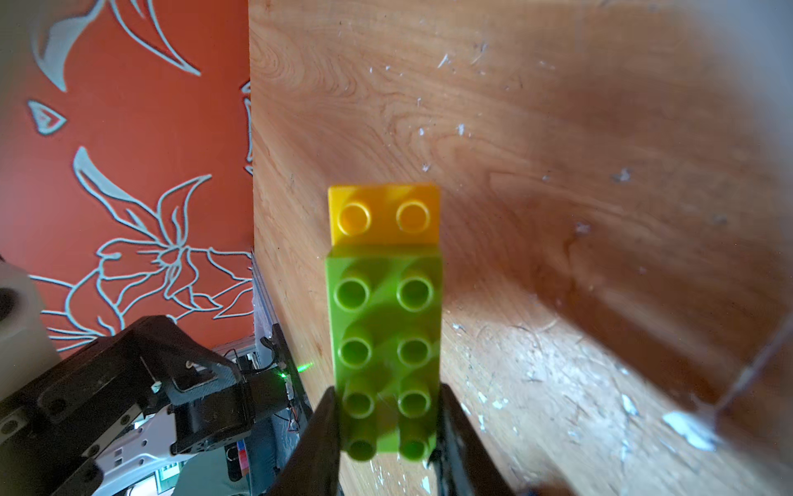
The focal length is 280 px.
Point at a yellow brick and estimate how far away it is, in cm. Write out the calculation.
Position in the image: (384, 214)
Edges: (330, 215), (439, 213)
Size in the image = sqrt((439 - 330)^2 + (215 - 213)^2) = 109 px
Physical size ≈ 3.0 cm
Depth = focal length * physical size / size in the image = 280 * 3.0 / 109 = 7.7 cm
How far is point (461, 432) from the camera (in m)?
0.071
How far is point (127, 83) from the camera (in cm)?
41.7
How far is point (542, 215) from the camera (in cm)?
10.5
